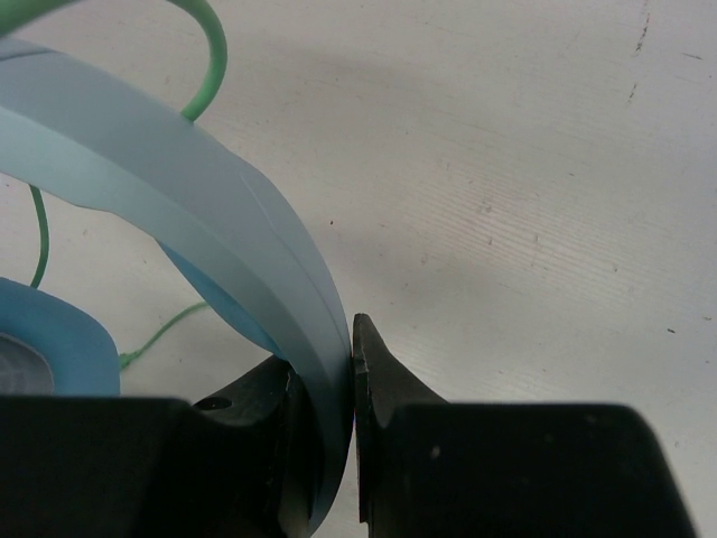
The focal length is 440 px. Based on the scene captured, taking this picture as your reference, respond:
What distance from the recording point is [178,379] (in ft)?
1.217

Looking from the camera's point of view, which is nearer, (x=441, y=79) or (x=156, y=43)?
(x=441, y=79)

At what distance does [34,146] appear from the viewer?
61 millimetres

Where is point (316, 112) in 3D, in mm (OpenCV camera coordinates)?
(-32, -123, 331)

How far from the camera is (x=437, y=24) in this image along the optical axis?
0.306 metres

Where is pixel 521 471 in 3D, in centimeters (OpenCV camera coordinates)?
(1.2, 1.4, 3.1)

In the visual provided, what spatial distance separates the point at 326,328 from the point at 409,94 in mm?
265

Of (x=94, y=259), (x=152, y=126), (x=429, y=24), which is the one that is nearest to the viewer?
(x=152, y=126)

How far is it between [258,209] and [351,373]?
0.147 ft

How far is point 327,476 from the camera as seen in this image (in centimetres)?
10.8

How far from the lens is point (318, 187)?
33.3cm

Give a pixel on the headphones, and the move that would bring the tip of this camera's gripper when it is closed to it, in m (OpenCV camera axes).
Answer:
(263,285), offset (-0.010, -0.015, -0.073)

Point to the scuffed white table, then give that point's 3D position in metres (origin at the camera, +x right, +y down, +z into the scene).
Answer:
[515, 179], at (0.107, -0.065, 0.299)

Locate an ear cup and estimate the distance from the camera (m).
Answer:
(56, 331), 0.176 m

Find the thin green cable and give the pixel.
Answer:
(216, 56)

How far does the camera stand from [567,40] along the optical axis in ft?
0.940

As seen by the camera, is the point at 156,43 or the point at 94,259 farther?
the point at 94,259

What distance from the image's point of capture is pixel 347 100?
12.77 inches

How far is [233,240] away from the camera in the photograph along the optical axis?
74 mm

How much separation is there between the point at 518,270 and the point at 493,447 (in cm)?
28.7

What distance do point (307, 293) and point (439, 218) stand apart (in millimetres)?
238
